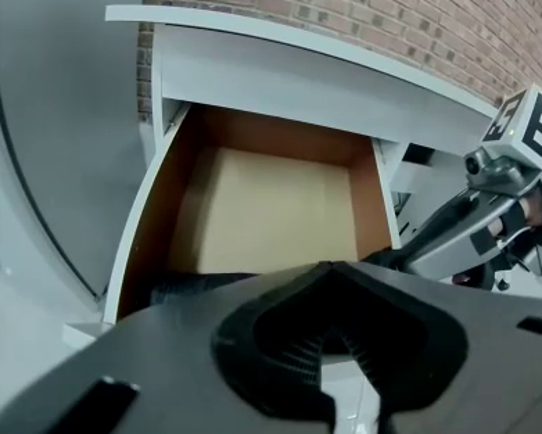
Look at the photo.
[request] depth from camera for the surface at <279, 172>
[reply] Maybe 365 mm.
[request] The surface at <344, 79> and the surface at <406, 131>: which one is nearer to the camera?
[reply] The surface at <344, 79> sits closer.
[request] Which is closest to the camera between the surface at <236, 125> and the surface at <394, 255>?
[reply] The surface at <394, 255>.
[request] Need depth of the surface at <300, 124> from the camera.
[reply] The depth is 299 mm.
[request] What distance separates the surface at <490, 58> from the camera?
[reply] It's roughly 415 mm from the lens.
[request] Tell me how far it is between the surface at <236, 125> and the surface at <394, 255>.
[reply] They're about 288 mm apart.
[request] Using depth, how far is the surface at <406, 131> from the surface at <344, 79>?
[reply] My estimate is 113 mm.
